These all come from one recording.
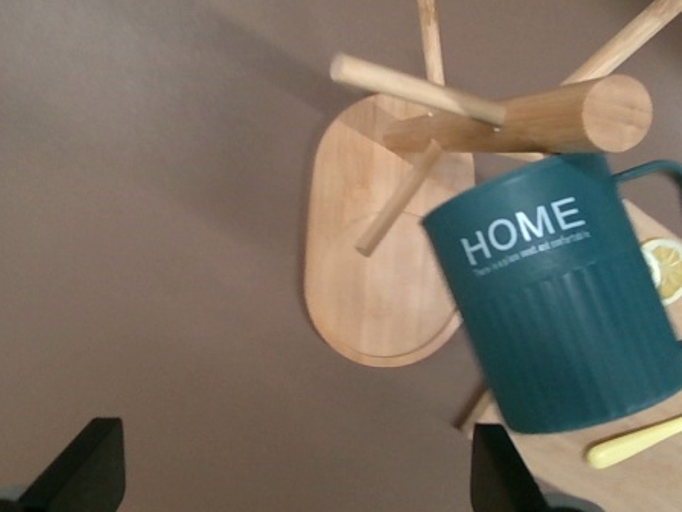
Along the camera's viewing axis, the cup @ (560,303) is 21.9 cm out.
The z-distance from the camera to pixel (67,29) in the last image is 42.2 cm.
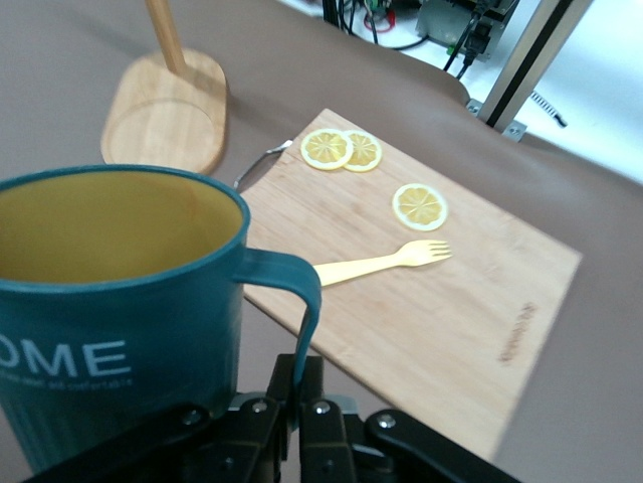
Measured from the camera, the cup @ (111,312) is 8.4 cm away.
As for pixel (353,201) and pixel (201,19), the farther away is pixel (201,19).
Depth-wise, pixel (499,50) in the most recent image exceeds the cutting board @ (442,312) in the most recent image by 19.3 cm.
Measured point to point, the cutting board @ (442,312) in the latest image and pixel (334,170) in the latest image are 18.9 cm apart.
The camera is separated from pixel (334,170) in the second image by 43.3 cm.
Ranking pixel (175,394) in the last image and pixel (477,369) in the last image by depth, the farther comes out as pixel (477,369) in the last image.
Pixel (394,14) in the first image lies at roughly 45.7 cm from the camera.
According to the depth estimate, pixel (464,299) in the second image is 37.4 cm from the camera.
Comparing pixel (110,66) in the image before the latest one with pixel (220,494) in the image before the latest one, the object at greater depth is pixel (220,494) in the image before the latest one.
